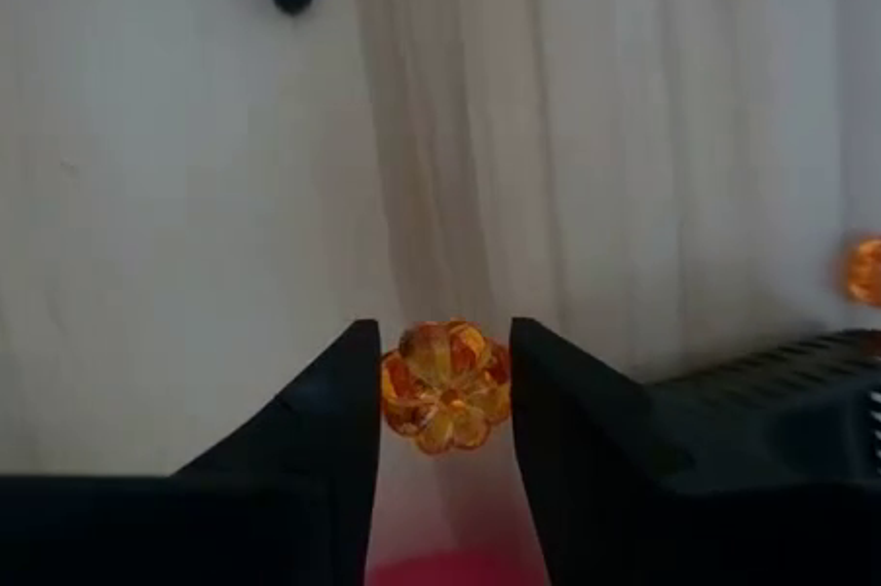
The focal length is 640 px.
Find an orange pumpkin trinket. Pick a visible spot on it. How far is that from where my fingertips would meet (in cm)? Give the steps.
Where the fingertips would meet: at (434, 348), depth ≈ 10.9 cm
Orange pumpkin trinket: at (445, 386), depth ≈ 11.0 cm
Ahead = object depth - fingertip depth = 11.0 - 10.9 = 0.1 cm
Right of the fingertips ≈ 0.2 cm
Down from the fingertips ≈ 0.7 cm
Straight-line distance = sqrt(ahead^2 + right^2 + down^2) = sqrt(0.1^2 + 0.2^2 + 0.7^2) = 0.7 cm
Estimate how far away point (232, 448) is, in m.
0.065
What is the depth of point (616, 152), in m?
0.192
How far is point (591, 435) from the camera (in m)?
0.071
